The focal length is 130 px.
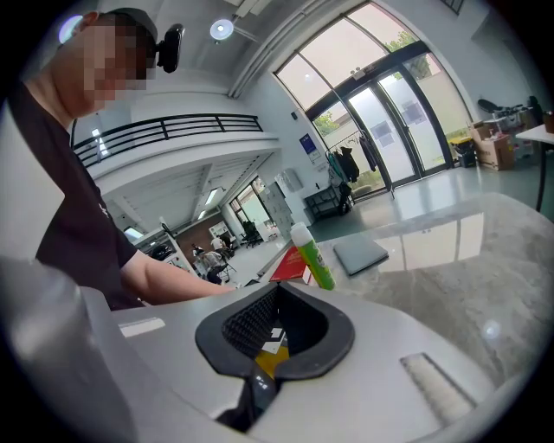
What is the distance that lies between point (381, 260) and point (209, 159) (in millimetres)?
2707

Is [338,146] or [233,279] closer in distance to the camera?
[338,146]

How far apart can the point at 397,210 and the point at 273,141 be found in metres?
3.333

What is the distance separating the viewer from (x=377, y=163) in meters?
2.306

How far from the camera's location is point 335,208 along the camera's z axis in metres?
3.127

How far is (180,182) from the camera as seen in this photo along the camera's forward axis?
2.651 meters

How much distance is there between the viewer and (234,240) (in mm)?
5553

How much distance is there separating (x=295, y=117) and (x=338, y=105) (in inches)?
43.23

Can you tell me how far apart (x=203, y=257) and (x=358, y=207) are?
170.68 inches

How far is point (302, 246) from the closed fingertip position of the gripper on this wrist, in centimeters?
26.4

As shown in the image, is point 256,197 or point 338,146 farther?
point 256,197

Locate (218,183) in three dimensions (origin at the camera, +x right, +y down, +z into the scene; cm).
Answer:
(-210.9, -114.8, 424.4)

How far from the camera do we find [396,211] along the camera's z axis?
1.723m

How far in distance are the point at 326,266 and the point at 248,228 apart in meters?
5.269

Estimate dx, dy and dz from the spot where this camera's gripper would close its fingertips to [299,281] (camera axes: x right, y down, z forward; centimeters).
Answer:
(8.6, 19.2, 35.2)

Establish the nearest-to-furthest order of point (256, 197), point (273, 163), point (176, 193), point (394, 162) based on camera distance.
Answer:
point (394, 162) → point (176, 193) → point (273, 163) → point (256, 197)

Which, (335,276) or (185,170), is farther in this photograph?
(185,170)

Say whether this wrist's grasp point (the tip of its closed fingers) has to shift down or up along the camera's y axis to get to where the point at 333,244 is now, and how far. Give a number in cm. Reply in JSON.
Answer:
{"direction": "down", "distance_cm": 8.5}

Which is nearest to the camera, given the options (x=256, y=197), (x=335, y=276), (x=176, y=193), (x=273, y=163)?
(x=335, y=276)

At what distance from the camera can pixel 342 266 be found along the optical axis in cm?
44.5

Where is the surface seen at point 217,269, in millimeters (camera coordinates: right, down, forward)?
(-1772, 1529, 3418)

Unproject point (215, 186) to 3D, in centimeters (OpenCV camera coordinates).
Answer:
(-221.0, -104.8, 419.0)

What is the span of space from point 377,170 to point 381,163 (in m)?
0.185

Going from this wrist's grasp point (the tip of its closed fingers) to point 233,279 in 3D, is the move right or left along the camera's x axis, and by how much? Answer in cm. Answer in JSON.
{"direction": "left", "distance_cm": 131.9}

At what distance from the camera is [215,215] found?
5359 millimetres

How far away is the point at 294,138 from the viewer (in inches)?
123.05

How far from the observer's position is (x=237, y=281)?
3163 mm
